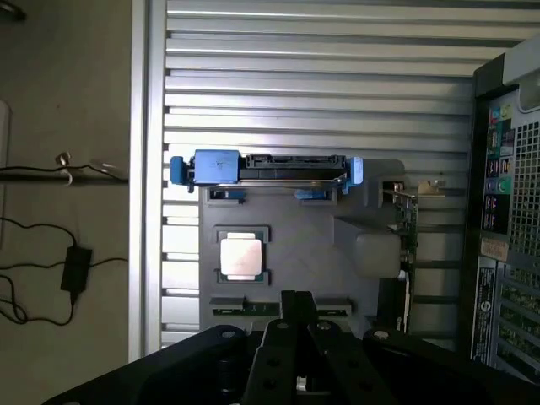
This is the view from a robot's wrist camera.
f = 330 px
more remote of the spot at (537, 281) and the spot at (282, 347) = spot at (537, 281)
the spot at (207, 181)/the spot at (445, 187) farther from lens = spot at (445, 187)
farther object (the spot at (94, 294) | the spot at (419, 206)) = spot at (94, 294)
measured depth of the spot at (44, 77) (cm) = 119.8
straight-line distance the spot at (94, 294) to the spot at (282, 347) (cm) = 133.2
